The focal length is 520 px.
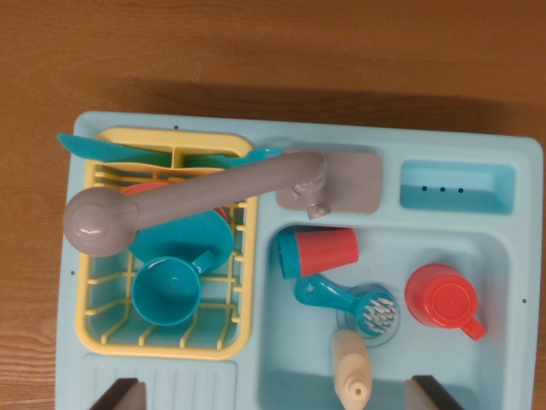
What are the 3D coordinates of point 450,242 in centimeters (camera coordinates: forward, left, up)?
(48.5, -16.1, -2.9)

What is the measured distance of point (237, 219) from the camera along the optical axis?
1.536ft

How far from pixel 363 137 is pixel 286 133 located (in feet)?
0.211

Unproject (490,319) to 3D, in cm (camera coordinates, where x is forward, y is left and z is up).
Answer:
(45.9, -18.7, -9.5)

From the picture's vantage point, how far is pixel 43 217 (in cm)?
53.7

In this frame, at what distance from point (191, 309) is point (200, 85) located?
0.234 m

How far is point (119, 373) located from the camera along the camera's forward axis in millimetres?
423

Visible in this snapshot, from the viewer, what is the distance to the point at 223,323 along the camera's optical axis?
469 millimetres

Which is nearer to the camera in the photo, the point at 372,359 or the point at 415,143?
the point at 415,143

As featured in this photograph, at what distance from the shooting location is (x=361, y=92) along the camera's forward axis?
53.6 cm

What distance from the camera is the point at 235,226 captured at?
467 mm

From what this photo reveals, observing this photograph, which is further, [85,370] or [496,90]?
[496,90]

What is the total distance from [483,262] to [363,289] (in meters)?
0.110

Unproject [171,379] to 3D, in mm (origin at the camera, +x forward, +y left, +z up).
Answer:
(427, 85, -138)

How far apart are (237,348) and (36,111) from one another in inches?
12.85

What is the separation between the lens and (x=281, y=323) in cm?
48.4

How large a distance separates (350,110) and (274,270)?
18.5cm

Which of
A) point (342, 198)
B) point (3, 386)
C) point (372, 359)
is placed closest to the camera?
point (342, 198)

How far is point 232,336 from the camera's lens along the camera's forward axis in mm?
435

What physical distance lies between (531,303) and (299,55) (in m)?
0.319

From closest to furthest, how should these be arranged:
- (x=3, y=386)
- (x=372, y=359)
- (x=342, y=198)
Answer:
1. (x=342, y=198)
2. (x=372, y=359)
3. (x=3, y=386)

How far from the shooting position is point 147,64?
1.772 feet
